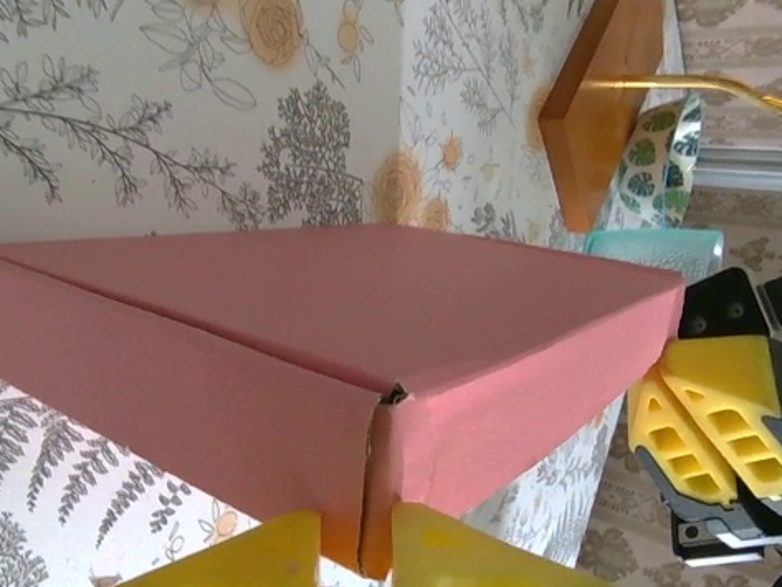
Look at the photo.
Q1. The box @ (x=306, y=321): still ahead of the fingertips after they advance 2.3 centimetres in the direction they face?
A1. Yes.

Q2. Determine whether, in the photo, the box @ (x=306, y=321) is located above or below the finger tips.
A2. Above.

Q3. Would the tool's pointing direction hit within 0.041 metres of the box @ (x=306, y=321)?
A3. Yes.

